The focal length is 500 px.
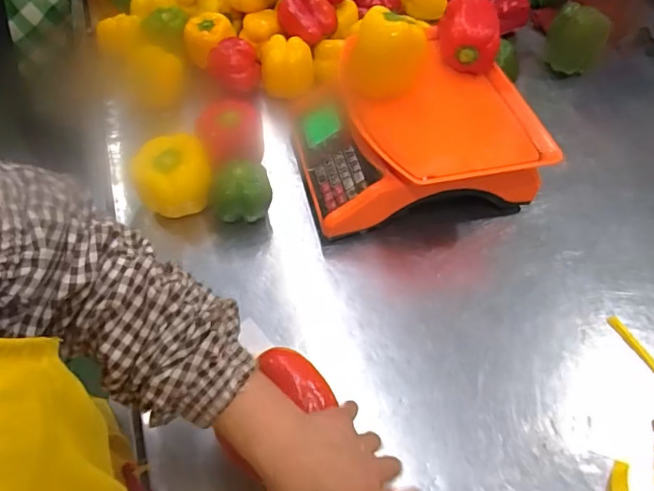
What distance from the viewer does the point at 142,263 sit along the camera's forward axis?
1.085 ft

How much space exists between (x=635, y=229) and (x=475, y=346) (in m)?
0.32

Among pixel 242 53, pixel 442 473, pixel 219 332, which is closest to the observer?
pixel 219 332

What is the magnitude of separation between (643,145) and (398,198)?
0.48 meters

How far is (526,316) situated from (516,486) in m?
0.19

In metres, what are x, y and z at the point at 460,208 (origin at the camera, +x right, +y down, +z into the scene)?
(0.185, -0.053, 0.705)

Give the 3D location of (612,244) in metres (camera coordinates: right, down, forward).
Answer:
(0.381, -0.002, 0.686)

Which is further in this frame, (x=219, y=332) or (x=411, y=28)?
(x=411, y=28)

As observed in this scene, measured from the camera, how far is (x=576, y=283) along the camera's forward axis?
642 millimetres

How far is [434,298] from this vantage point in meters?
0.61

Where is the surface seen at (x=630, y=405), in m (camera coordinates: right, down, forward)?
(0.321, 0.169, 0.548)

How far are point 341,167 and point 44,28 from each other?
789 millimetres

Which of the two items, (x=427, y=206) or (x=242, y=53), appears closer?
(x=427, y=206)

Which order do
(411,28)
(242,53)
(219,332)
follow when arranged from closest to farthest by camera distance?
(219,332) < (411,28) < (242,53)

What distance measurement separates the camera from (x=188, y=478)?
49.1 centimetres

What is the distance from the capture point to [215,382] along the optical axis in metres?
0.34

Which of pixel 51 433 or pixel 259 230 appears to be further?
pixel 259 230

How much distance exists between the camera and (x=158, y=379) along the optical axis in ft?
1.04

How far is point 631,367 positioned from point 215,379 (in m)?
0.48

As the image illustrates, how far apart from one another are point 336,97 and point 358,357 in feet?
1.15

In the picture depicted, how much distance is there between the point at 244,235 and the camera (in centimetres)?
65.7

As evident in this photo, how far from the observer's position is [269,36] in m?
0.83

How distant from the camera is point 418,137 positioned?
597 mm
